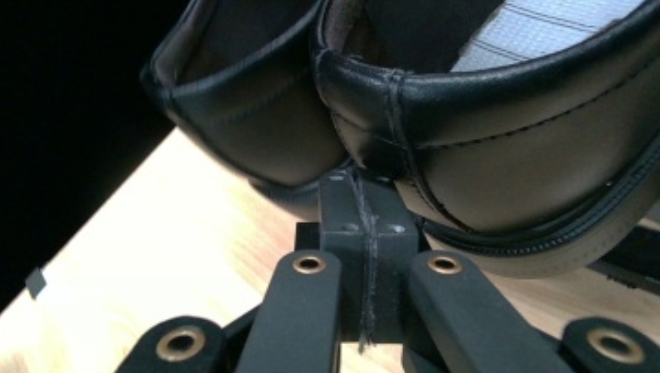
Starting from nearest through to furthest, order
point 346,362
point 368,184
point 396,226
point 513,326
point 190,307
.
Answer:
point 513,326
point 396,226
point 368,184
point 346,362
point 190,307

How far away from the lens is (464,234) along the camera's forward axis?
0.382 ft

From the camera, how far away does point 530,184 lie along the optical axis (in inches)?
4.14

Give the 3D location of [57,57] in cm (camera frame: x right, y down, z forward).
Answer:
(-39.7, -18.8, 56.6)

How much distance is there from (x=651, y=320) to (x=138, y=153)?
2.193 feet

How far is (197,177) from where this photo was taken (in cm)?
43.5

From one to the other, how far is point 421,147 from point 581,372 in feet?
0.15

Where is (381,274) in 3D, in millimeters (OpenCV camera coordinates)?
(11, 18, 83)

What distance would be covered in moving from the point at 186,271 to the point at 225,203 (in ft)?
0.24

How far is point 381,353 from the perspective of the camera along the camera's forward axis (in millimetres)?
241

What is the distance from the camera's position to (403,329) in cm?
8.3

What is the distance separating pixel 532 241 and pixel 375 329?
0.165 ft

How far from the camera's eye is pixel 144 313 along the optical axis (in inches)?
13.74

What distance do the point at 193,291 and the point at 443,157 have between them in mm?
298

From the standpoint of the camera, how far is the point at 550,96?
69 millimetres

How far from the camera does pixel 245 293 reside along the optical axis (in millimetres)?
312

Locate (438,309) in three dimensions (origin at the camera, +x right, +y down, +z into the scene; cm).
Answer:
(1.7, 1.9, 6.2)

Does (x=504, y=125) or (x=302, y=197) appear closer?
(x=504, y=125)

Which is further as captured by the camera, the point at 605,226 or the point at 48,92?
the point at 48,92

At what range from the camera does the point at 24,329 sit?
41.6 cm

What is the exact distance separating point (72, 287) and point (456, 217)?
454 millimetres

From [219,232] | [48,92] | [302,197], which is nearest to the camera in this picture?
[302,197]

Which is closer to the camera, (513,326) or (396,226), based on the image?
(513,326)
